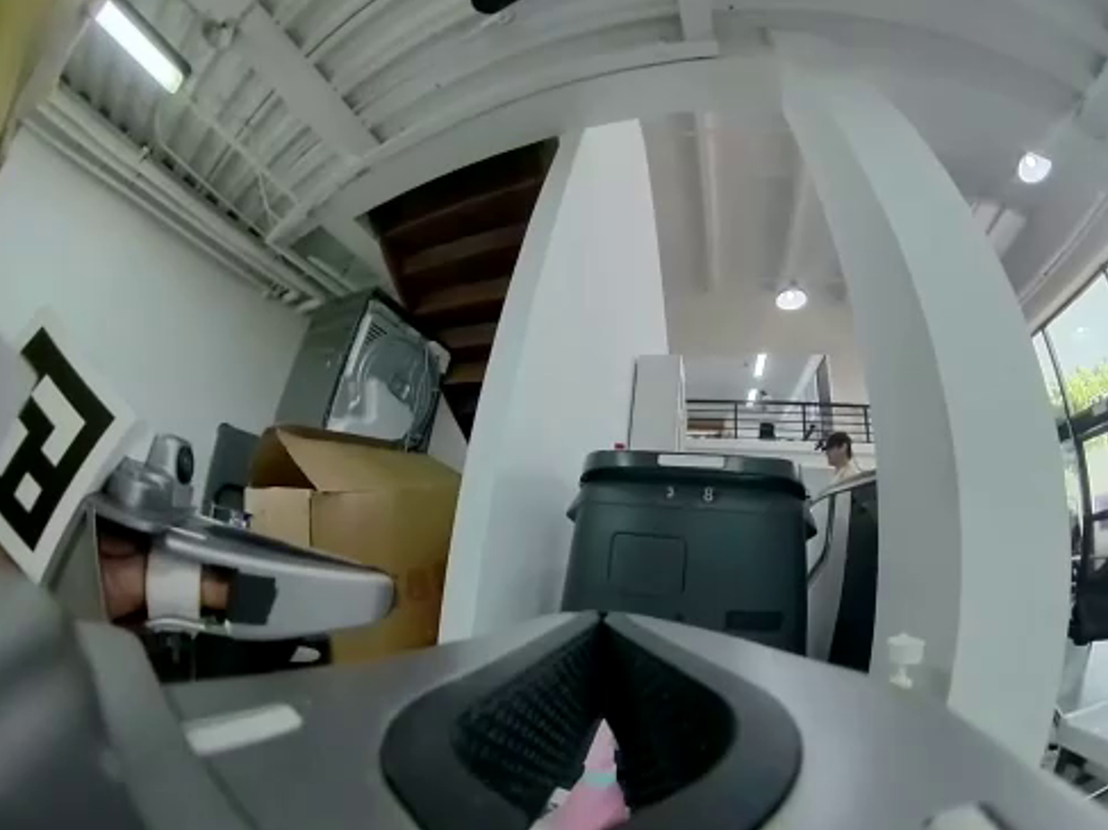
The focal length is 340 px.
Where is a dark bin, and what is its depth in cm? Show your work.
Location: (676, 537)
Opposite edges: (574, 539), (803, 557)
Span in pixels = √((803 − 574)² + (557 − 539)²) = 230 px
Real span ≈ 49.4 cm
Depth = focal length × real span ÷ span in pixels = 340 × 49.4 ÷ 230 = 73.0 cm
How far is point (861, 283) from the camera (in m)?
0.56
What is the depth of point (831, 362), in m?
5.27
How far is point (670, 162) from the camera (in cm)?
390.7
